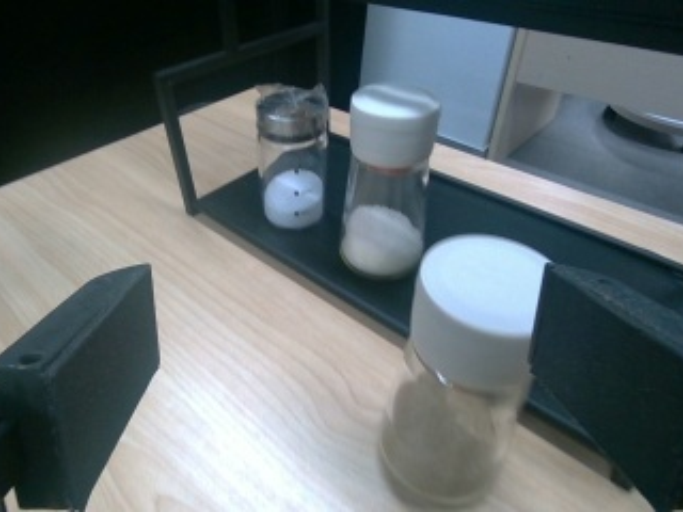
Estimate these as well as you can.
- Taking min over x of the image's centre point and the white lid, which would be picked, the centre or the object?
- the centre
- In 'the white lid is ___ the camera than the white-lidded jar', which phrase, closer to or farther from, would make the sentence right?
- closer to
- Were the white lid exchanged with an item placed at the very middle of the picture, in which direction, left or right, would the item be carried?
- right
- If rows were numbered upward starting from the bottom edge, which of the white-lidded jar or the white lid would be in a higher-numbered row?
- the white-lidded jar
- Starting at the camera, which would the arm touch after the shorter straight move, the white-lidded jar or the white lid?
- the white lid
